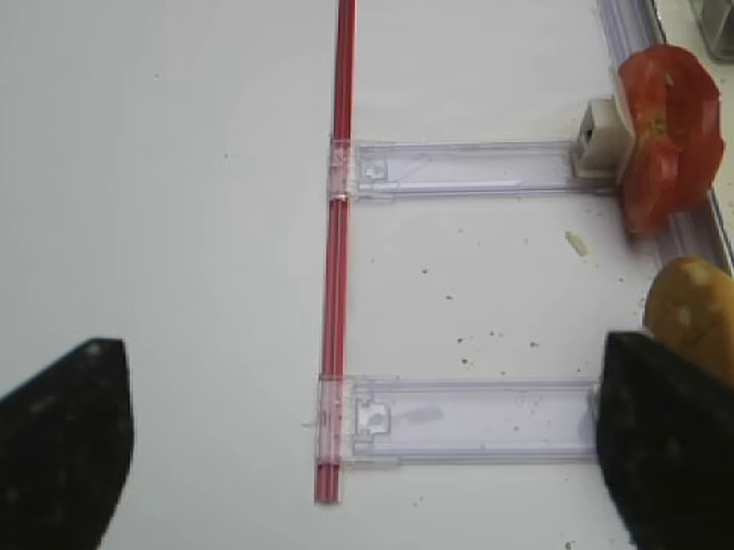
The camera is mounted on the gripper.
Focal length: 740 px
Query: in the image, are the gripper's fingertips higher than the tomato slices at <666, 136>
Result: No
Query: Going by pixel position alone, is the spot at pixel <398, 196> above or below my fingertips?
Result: Above
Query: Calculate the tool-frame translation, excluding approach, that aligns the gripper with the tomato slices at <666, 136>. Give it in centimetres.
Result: Right: 14.3 cm; down: 2.1 cm
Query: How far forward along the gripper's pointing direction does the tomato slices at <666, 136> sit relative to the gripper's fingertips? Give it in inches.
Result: Approx. 9.0 in
